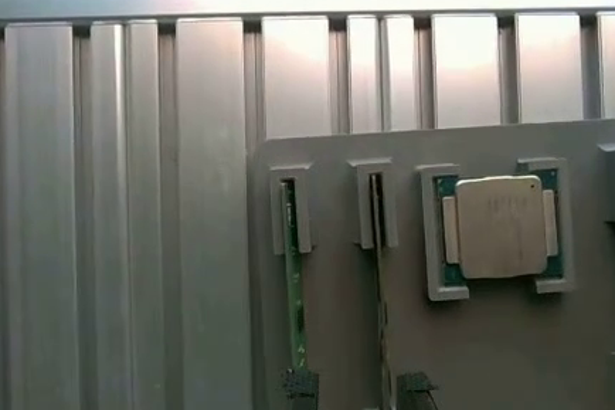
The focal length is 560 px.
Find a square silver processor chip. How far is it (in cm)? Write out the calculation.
Location: (499, 209)
Edge pixels: (498, 178), (504, 277)
Size in pixels = √((504 − 498)² + (277 − 178)²) = 99 px
Physical size ≈ 4.3 cm
Distance from the camera = focal length × physical size ÷ size in pixels = 560 × 4.3 ÷ 99 = 24.3 cm
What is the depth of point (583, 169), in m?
0.256
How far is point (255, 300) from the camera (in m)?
0.257
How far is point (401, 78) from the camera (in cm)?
26.2
